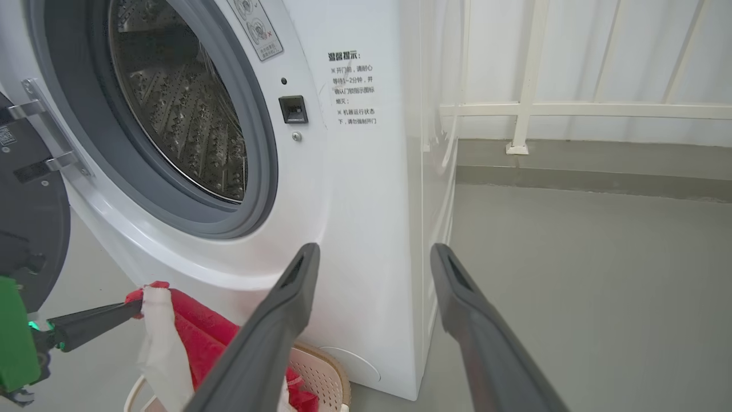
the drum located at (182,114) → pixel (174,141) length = 6 centimetres
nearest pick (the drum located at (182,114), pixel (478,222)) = the drum located at (182,114)
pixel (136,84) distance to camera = 43 centimetres
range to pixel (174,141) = 51 centimetres
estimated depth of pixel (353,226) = 25 centimetres
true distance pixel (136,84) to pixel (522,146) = 102 centimetres
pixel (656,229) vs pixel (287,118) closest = pixel (287,118)
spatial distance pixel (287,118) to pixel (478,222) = 67 centimetres
